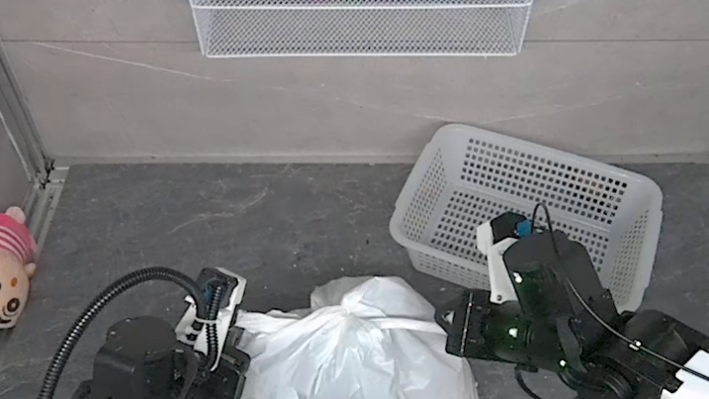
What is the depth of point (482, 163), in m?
1.16
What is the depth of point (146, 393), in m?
0.59
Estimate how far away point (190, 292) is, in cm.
61.3
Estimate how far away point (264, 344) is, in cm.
76.4
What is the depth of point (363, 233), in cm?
114.3
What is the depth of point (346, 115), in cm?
118.3
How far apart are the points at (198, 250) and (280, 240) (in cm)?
12.9
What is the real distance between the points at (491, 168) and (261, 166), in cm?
39.0
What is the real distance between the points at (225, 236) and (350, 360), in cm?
45.6
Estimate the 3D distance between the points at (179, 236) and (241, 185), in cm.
13.5
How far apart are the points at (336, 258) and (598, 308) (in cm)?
56.1
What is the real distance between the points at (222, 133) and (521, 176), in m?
0.51
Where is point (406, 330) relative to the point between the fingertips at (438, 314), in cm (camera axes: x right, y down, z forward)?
-3.4, 1.9, 0.8
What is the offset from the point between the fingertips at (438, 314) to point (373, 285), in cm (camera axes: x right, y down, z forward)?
-7.2, -3.1, 1.3
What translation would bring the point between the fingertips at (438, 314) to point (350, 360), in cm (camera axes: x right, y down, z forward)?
-9.7, 4.1, -5.2
